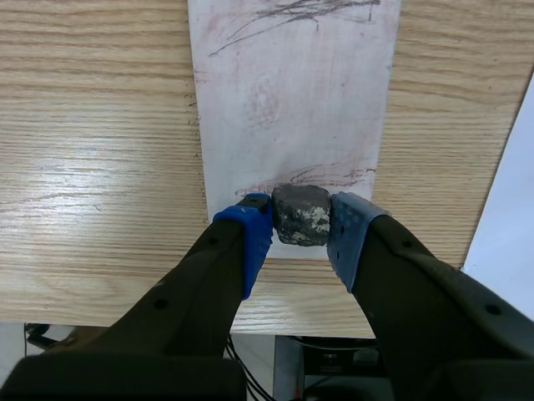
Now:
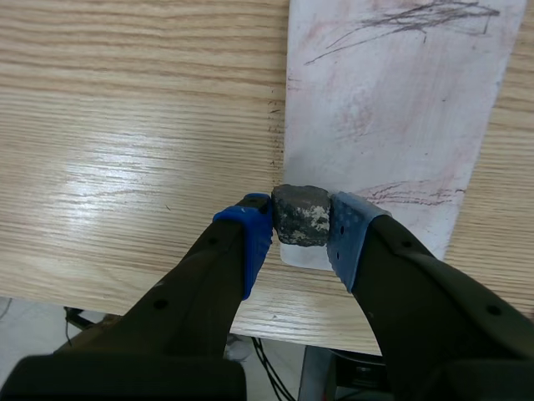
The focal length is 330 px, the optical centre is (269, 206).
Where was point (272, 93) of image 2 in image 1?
[186, 87]
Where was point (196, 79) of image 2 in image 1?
[109, 77]
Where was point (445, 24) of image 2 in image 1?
[333, 13]
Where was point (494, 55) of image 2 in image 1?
[381, 41]
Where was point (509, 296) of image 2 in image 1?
hidden
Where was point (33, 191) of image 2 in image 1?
out of view
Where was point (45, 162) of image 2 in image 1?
out of view
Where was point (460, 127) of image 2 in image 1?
[361, 109]
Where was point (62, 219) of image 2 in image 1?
out of view
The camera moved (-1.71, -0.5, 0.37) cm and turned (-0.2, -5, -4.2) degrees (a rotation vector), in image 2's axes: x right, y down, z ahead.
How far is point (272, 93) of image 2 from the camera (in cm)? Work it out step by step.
In image 1: (186, 87)
Lens distortion: small
Corrected for the turn = (186, 87) rotated by (0.2, 5, 4.2) degrees = (225, 83)
Parallax in x = 225 - 272 = -47 px
Pixels from centre = 225 - 269 = -44 px
Depth = (focal length × move right - pixels from centre × move ahead) / parallax = (330 × (-1.71) - (-44) × 0.37) / (-47) = (-564.3 - (-16.28)) / (-47) = -548.02 / (-47) = 11.7 cm
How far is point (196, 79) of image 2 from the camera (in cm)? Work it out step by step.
In image 1: (109, 77)
Lens distortion: small
Corrected for the turn = (109, 77) rotated by (0.2, 5, 4.2) degrees = (152, 70)
Parallax in x = 152 - 196 = -44 px
Pixels from centre = 152 - 269 = -117 px
Depth = (focal length × move right - pixels from centre × move ahead) / parallax = (330 × (-1.71) - (-117) × 0.37) / (-44) = (-564.3 - (-43.29)) / (-44) = -521.01 / (-44) = 11.8 cm
